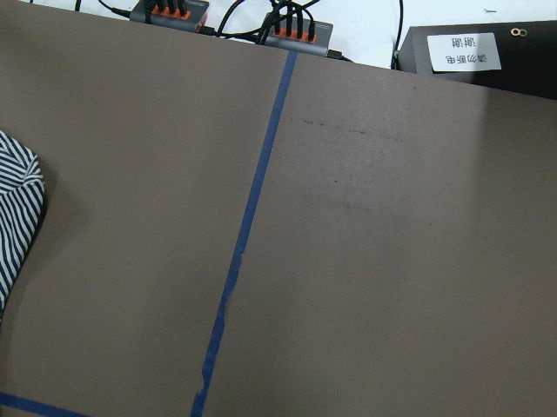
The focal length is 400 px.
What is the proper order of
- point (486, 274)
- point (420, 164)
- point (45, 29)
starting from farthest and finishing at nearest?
point (45, 29), point (420, 164), point (486, 274)

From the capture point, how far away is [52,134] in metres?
0.423

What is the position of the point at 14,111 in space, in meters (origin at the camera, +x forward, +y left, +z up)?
(0.430, 0.284, 0.103)

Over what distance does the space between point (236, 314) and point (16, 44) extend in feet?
1.271

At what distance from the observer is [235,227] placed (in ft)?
1.292

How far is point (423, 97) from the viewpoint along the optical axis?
0.423 meters

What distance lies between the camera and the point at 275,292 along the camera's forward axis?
0.378 metres

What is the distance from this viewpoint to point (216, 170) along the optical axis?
408 mm

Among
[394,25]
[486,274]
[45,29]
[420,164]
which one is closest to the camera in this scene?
[486,274]

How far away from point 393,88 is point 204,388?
351 millimetres

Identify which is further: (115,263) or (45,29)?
(45,29)

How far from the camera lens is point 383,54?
0.547m

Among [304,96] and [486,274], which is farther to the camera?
[304,96]

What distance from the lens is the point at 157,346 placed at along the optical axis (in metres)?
0.368

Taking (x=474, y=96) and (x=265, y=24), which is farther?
(x=265, y=24)

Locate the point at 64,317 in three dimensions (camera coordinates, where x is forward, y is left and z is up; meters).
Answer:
(0.377, 0.201, -0.104)

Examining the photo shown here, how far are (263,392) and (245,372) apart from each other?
23 millimetres

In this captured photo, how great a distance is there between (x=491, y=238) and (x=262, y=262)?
221 mm

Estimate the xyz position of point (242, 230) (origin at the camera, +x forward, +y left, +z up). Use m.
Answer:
(0.393, 0.036, -0.023)

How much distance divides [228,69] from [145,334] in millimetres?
284

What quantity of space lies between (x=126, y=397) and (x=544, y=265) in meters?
0.404

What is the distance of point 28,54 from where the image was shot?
44.5cm

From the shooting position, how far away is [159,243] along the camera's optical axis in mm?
392
